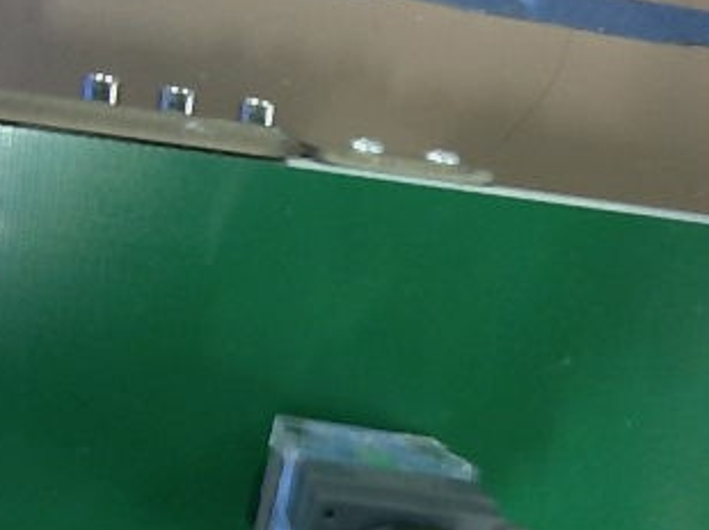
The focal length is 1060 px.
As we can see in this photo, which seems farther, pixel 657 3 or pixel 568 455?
pixel 657 3

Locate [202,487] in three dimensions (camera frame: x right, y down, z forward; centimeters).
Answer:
(-2.9, 4.2, 20.1)

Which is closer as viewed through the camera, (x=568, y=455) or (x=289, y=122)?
(x=568, y=455)

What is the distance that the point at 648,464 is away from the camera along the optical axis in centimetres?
20.7

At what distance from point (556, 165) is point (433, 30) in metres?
0.045

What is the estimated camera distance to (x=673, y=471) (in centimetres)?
20.8

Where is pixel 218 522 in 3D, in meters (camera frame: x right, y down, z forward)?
(-0.026, 0.049, 0.203)

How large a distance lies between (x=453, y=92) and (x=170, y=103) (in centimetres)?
6.8

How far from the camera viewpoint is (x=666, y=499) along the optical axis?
0.208 meters

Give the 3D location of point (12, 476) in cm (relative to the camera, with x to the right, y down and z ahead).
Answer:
(-6.4, 3.9, 19.8)

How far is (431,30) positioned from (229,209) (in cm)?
8.6

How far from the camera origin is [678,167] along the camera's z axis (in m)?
0.263

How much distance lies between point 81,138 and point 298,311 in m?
0.050

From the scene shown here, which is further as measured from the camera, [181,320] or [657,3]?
[657,3]

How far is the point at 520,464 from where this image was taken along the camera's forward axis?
0.206m

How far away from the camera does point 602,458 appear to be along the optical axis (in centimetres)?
20.6

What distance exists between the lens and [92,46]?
248mm

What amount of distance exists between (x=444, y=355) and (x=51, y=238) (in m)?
0.076

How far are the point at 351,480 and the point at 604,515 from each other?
65 millimetres

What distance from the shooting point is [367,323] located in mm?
200

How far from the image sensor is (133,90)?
0.820ft
